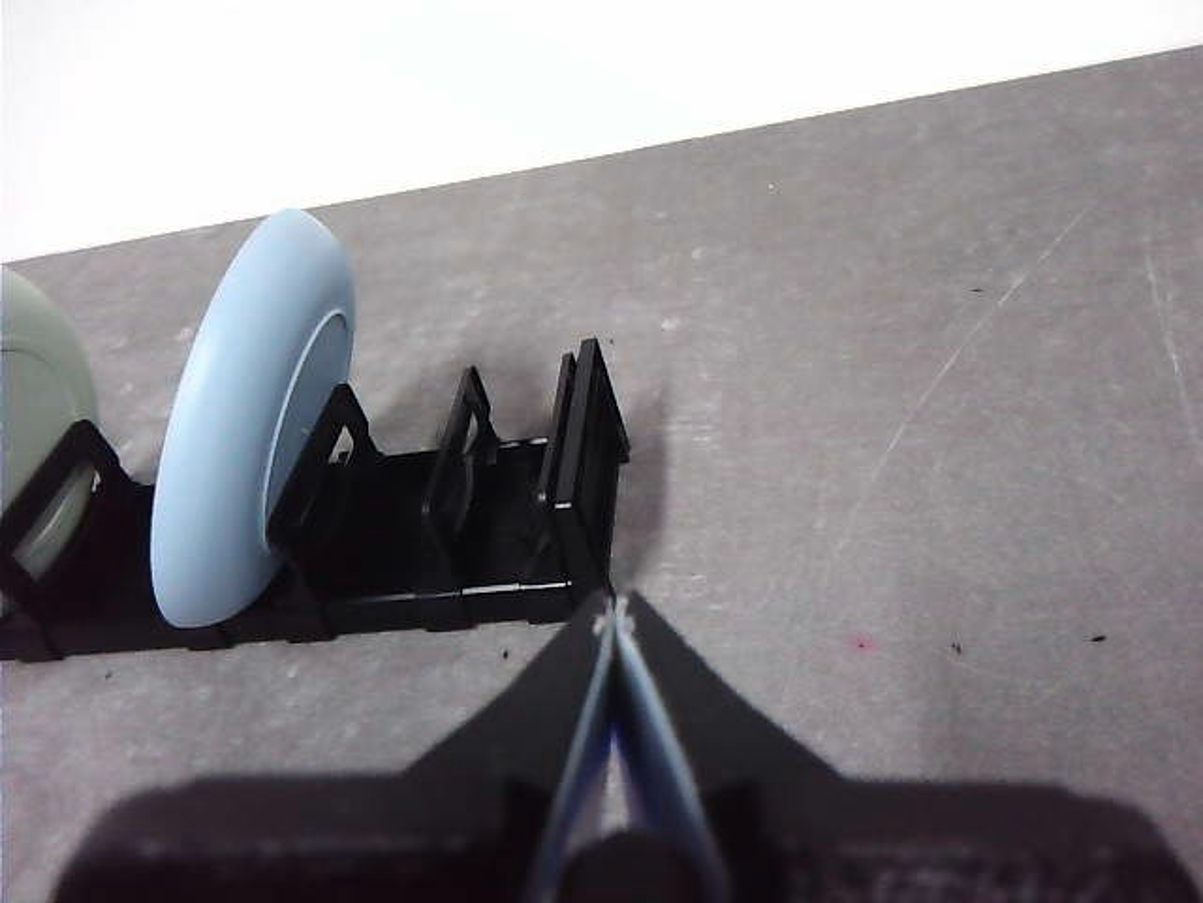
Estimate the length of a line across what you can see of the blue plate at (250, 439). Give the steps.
Real span ≈ 18.5 cm
Edge pixels: (174, 627), (320, 223)
Span in pixels = √((320 - 174)² + (627 - 223)²) = 430 px
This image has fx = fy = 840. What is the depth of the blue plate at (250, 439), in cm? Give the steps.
Distance = focal length × real span / span in pixels = 840 × 18.5 / 430 = 36.1 cm
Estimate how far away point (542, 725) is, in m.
0.09
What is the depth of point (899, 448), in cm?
43.2
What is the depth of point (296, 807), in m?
0.05
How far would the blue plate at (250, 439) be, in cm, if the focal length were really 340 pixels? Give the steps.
Distance = focal length × real span / span in pixels = 340 × 18.5 / 430 = 14.6 cm
